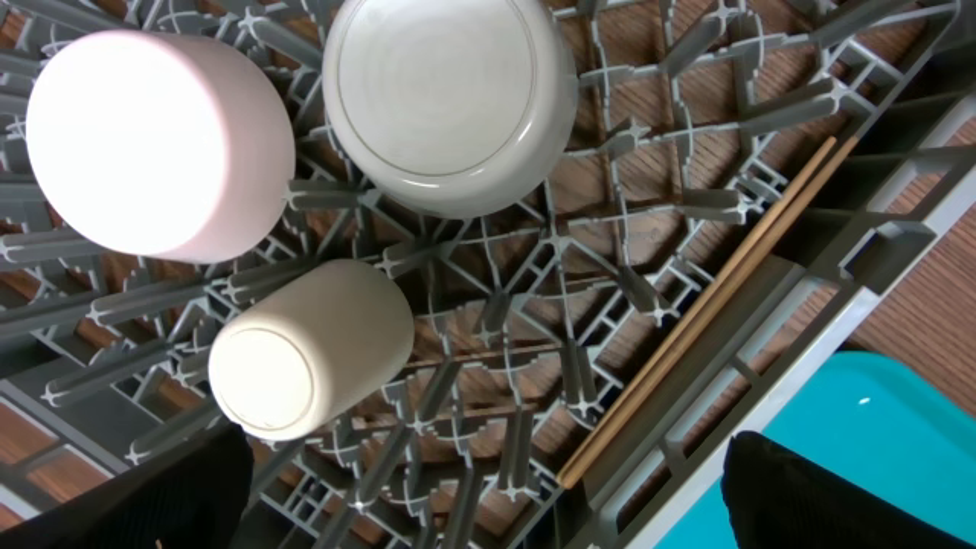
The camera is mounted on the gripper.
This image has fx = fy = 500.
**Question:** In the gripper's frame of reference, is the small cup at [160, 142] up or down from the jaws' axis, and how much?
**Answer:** The gripper should go 30 mm up.

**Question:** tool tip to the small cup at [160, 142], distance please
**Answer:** Looks like 210 mm.

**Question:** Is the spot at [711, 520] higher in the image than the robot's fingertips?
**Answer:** No.

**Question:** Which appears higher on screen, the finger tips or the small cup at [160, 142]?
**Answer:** In the photo, the small cup at [160, 142] appears higher than the finger tips.

